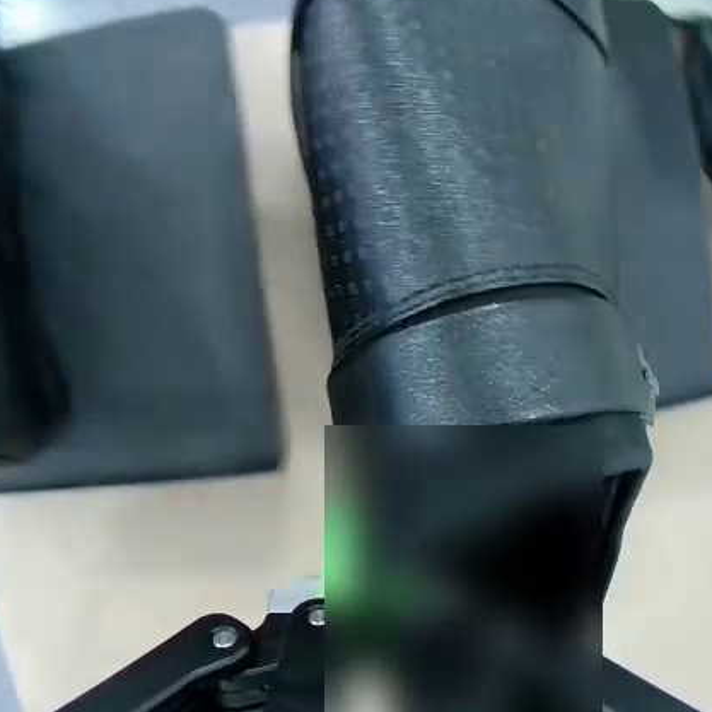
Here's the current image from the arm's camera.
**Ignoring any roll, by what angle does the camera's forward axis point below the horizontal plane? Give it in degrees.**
83

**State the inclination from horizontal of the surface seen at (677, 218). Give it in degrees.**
15

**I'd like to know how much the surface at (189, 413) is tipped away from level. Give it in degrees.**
14

